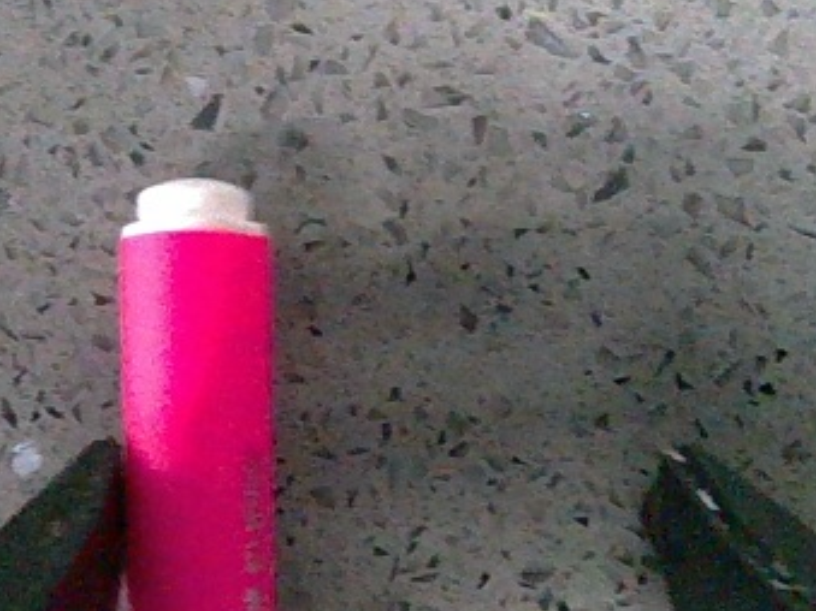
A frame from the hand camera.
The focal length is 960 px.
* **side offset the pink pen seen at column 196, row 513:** 1.7 cm left
